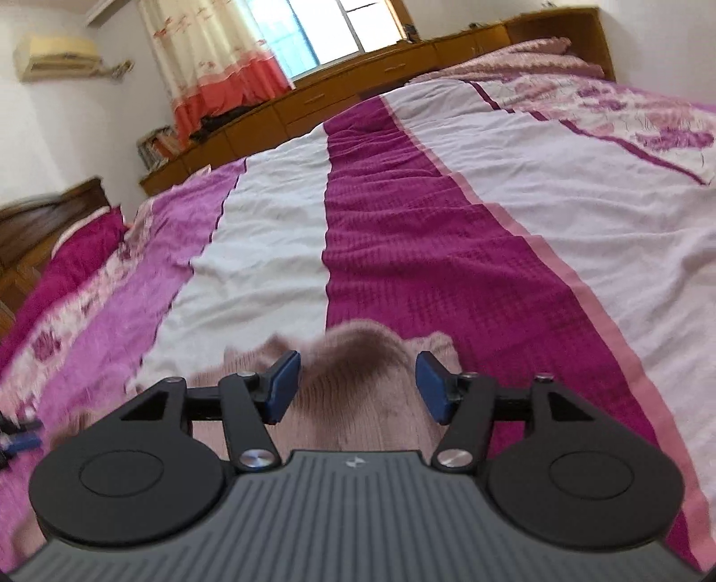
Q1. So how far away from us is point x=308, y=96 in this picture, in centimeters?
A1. Approx. 198.5 cm.

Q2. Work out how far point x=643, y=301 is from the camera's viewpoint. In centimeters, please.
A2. Approx. 14.9 cm.

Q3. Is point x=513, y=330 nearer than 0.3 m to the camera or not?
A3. Yes.

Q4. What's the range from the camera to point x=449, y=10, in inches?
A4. Approx. 77.7 in.

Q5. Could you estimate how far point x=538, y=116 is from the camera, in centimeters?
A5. Approx. 46.7 cm.

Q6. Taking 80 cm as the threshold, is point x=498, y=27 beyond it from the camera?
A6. Yes.

